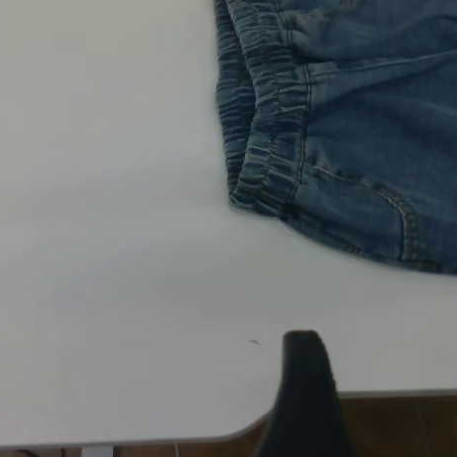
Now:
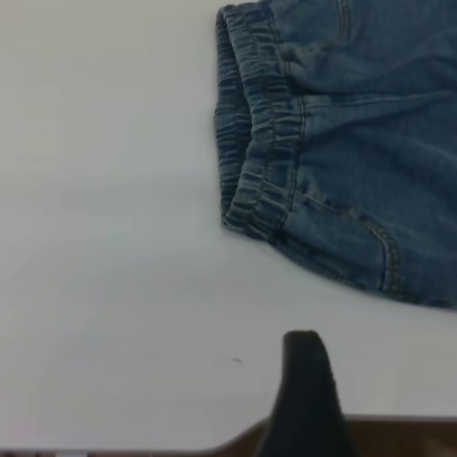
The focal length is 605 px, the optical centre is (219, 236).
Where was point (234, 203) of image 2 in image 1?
[241, 179]
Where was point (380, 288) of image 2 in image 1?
[399, 258]
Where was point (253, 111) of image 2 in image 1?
[256, 83]
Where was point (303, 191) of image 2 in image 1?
[313, 163]
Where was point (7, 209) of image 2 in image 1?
[9, 200]
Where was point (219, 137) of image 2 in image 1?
[222, 113]
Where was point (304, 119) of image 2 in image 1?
[310, 88]
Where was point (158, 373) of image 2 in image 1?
[172, 358]
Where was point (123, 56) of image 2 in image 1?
[119, 36]
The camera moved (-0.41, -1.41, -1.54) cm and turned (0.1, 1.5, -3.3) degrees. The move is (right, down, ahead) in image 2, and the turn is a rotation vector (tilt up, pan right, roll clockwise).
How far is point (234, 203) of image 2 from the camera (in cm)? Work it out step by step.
Match in image 1: (241, 179)
Lens distortion: small
Corrected for the turn = (241, 179) rotated by (-0.1, -1.5, 3.3) degrees = (228, 181)
Shift in y = 181 − 203 = -22 px
Pixels from centre = 181 − 236 = -55 px
Depth = (focal length × move down − pixels from centre × move ahead) ÷ shift = (605 × (-1.41) − (-55) × (-1.54)) ÷ (-22) = (-853.05 − 84.7) ÷ (-22) = -937.75 ÷ (-22) = 42.6 cm
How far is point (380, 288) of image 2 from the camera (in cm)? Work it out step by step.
Match in image 1: (399, 258)
Lens distortion: small
Corrected for the turn = (399, 258) rotated by (-0.1, -1.5, 3.3) degrees = (380, 269)
Shift in y = 269 − 288 = -19 px
Pixels from centre = 269 − 236 = 33 px
Depth = (focal length × move down − pixels from centre × move ahead) ÷ shift = (605 × (-1.41) − 33 × (-1.54)) ÷ (-19) = (-853.05 − (-50.82)) ÷ (-19) = -802.23 ÷ (-19) = 42.2 cm
